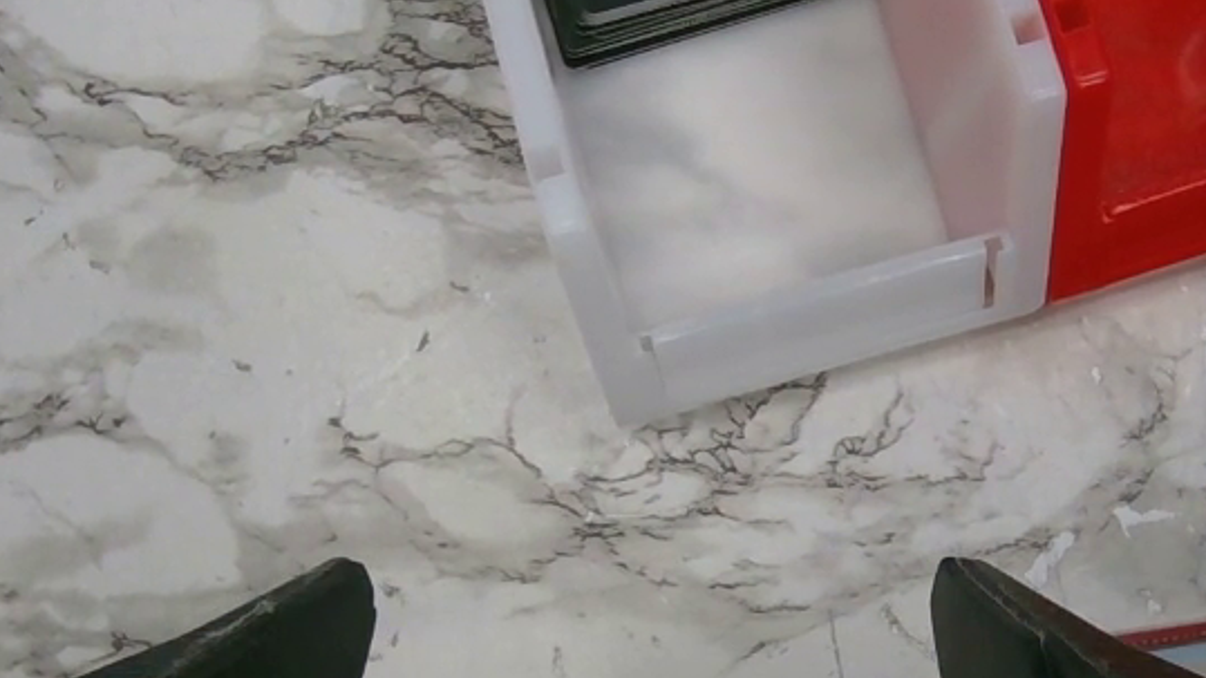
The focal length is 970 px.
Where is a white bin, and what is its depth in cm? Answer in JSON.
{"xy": [795, 166], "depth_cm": 29.0}
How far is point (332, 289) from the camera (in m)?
0.292
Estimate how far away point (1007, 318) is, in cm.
26.4
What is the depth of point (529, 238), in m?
0.292
